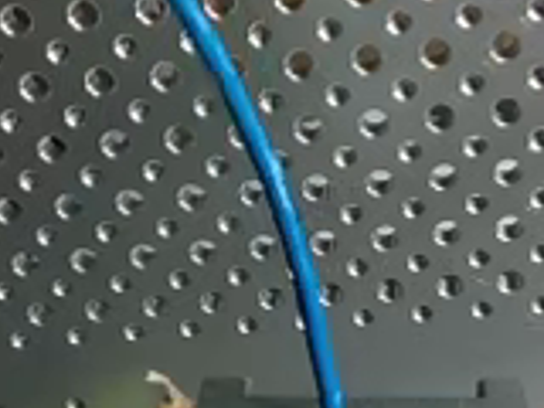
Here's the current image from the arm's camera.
Question: Estimate depth: the surface at (331, 294). Answer in m.
Answer: 0.343 m

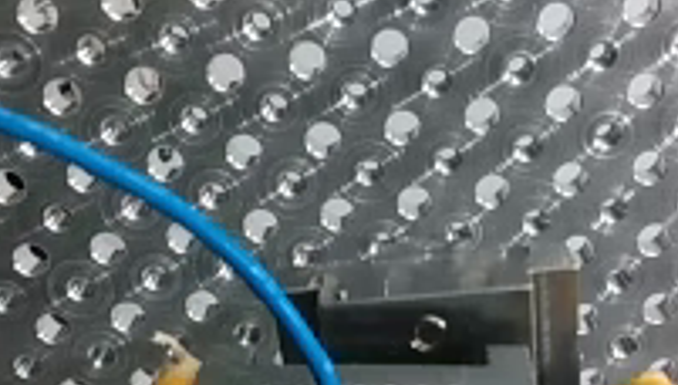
Question: Estimate depth: the surface at (413, 167). Answer in m.
Answer: 0.251 m

